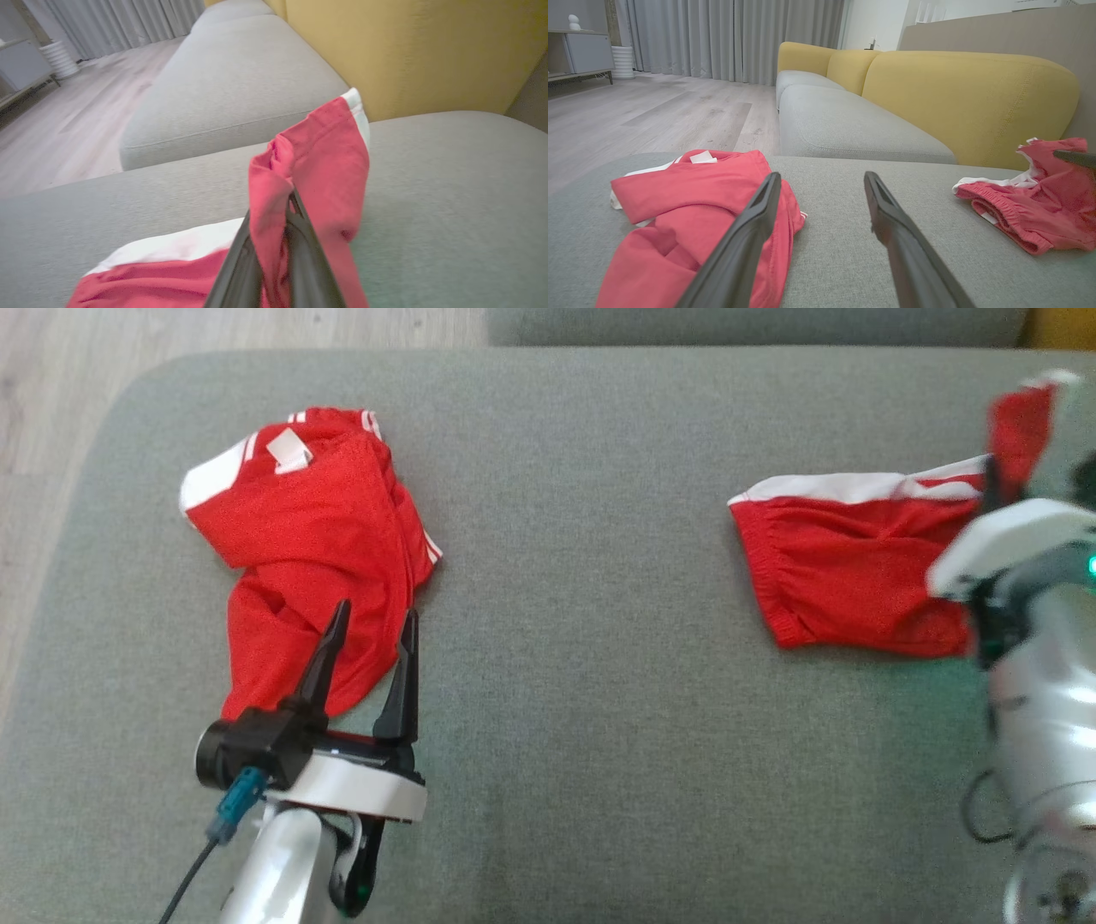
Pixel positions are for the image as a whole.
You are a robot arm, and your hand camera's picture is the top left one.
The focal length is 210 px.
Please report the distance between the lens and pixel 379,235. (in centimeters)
18.4 cm.
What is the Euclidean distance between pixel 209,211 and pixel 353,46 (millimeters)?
481 mm.
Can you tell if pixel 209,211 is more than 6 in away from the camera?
Yes.
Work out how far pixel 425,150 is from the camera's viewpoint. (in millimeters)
259 mm.
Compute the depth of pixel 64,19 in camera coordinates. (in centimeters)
256.8 cm.
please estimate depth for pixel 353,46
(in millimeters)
475 mm.
